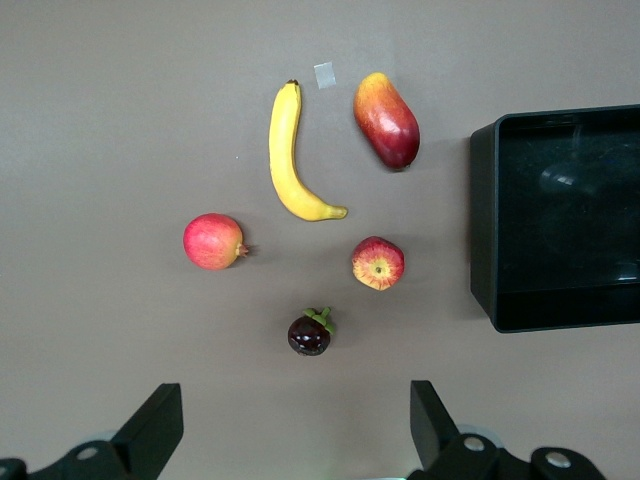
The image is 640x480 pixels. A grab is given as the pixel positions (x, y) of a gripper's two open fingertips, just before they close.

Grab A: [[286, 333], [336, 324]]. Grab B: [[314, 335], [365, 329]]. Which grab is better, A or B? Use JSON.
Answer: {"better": "A", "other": "finger_hits_object"}

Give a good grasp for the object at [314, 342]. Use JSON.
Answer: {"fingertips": [[283, 325], [339, 336]]}

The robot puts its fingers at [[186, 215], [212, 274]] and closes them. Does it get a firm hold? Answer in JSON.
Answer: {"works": true}

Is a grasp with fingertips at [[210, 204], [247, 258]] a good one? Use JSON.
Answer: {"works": false, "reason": "slips"}

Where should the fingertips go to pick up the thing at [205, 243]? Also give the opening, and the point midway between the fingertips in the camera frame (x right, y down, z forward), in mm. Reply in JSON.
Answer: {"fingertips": [[194, 214], [233, 267]], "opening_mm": 90, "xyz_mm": [-151, -5, 538]}

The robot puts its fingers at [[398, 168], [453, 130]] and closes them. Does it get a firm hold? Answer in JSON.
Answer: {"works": false, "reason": "finger_hits_object"}

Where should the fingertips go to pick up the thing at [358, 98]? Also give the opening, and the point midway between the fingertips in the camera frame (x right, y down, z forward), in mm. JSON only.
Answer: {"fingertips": [[359, 140], [414, 103]], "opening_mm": 85, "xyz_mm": [83, -159, 505]}

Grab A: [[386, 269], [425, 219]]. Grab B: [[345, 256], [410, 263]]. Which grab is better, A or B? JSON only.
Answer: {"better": "B", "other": "finger_hits_object"}

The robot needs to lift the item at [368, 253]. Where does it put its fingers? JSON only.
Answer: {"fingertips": [[345, 269], [409, 251]]}

